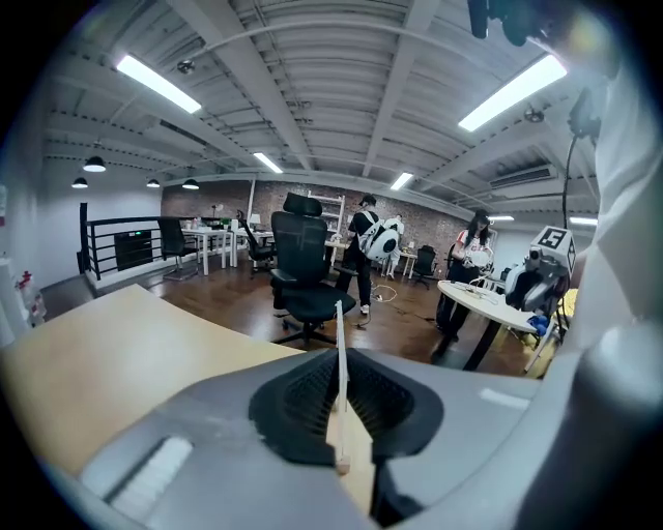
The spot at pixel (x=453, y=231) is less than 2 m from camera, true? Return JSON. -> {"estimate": false}
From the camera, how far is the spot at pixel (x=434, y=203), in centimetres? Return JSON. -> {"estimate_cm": 383.6}
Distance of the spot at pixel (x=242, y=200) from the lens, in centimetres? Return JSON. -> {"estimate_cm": 385.2}
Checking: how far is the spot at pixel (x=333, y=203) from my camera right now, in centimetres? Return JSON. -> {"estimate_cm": 400.7}
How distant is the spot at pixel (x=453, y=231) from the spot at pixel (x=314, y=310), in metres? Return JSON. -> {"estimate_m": 4.939}
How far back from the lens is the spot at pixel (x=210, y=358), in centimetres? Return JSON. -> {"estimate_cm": 23.0}
